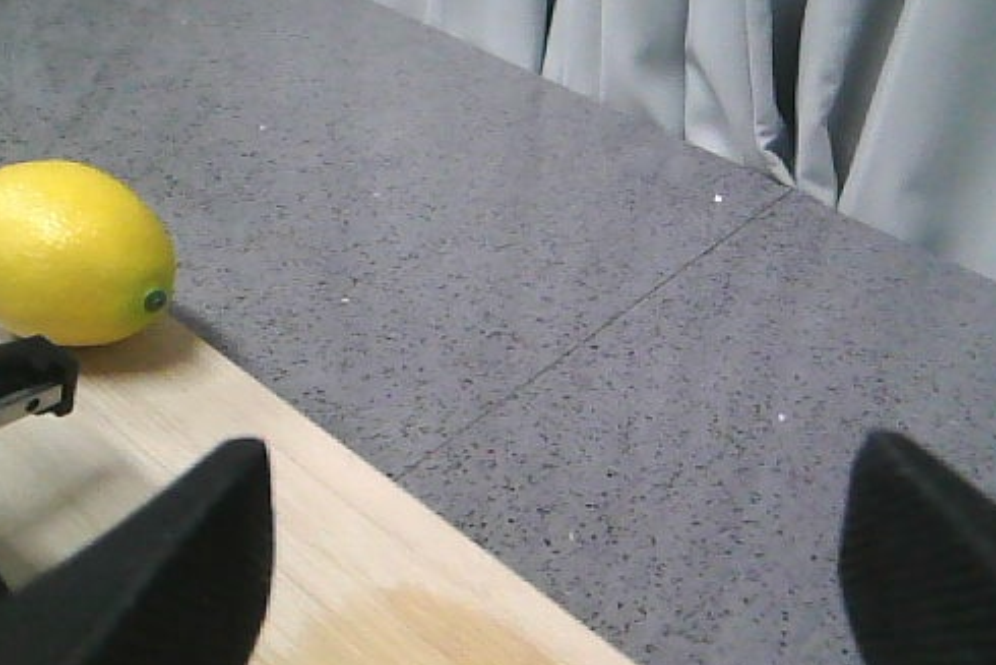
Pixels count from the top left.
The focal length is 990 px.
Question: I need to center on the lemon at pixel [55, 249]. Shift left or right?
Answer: Left!

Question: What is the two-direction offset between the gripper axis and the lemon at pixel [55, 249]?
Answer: Shift 6.8 inches left and 2.1 inches down.

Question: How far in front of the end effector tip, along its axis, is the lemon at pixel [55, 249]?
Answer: 8.6 inches more.

